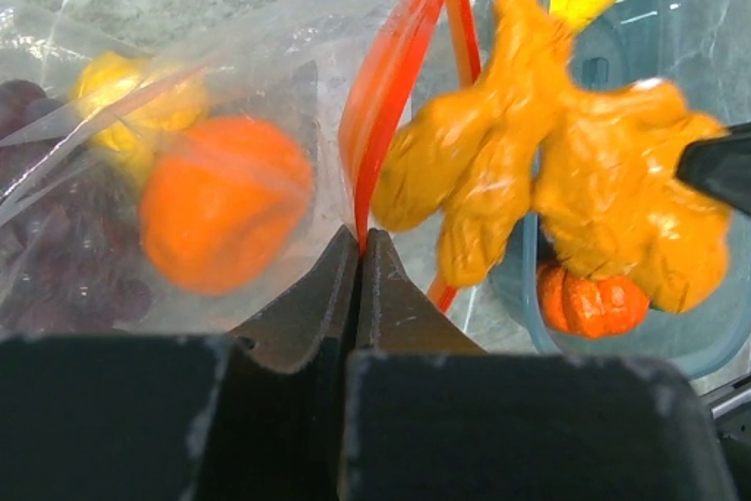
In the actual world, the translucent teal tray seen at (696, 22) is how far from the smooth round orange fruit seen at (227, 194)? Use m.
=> 0.475
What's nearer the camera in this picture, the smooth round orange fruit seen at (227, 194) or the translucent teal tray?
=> smooth round orange fruit
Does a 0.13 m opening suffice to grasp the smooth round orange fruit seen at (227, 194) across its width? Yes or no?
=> Yes.
